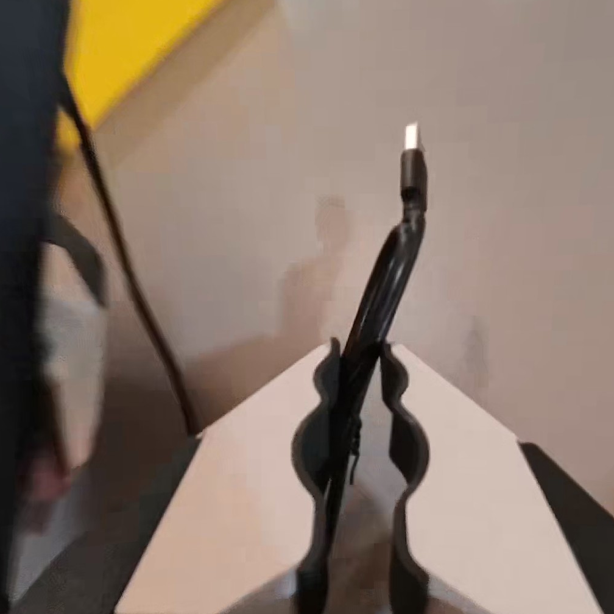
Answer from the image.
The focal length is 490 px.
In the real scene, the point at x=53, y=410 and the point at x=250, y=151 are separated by 242 mm, point to point.
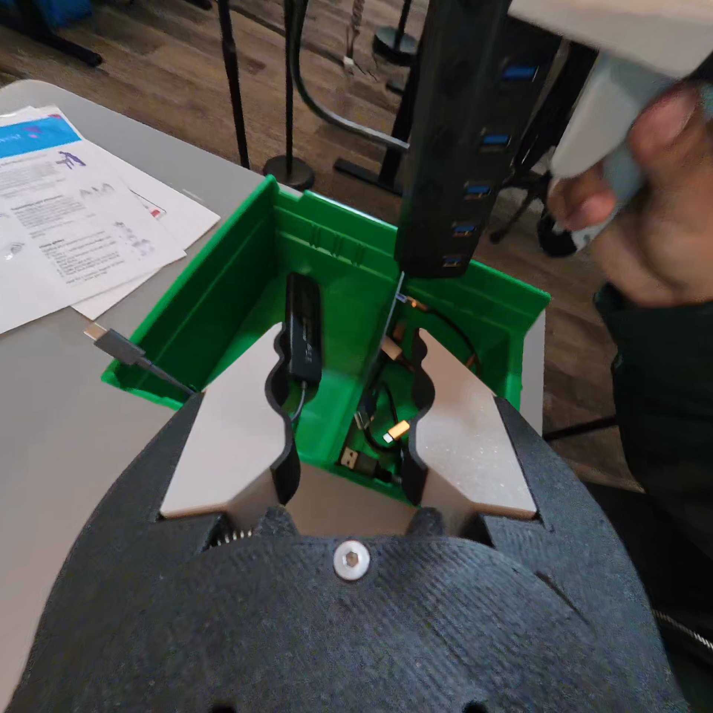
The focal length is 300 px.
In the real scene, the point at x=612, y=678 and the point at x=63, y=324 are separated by 386 mm, point to point.
